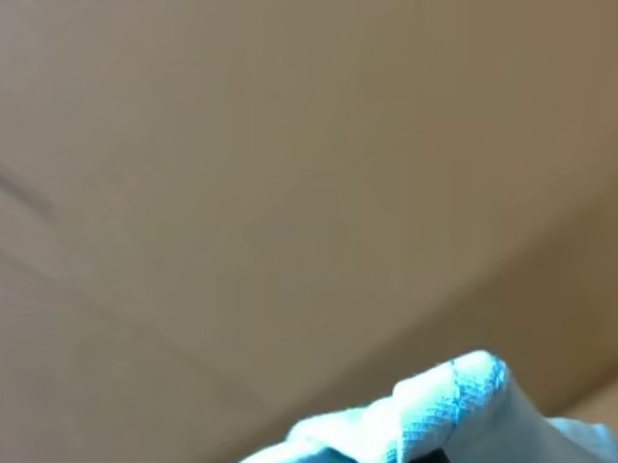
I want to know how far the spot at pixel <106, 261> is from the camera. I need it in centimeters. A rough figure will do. approximately 42cm
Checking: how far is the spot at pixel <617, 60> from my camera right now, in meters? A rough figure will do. approximately 0.39m
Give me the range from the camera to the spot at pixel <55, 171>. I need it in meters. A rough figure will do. approximately 0.37m
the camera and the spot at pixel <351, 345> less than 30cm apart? no
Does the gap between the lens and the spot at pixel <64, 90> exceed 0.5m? no
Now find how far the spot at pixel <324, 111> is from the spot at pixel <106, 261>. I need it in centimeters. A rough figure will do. approximately 18cm
